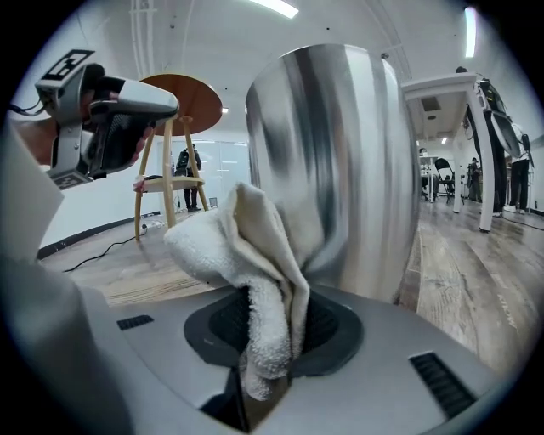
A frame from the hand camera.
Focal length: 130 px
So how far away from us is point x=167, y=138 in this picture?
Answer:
Around 1.3 feet.
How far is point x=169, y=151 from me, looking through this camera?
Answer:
Approximately 1.4 feet.
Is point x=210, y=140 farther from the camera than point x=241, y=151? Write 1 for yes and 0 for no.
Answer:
0
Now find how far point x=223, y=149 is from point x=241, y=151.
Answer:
That's roughly 2.4 feet.
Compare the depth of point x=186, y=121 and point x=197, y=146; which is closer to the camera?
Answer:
Looks like point x=186, y=121.
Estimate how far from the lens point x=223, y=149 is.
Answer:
That's 14.0 feet.
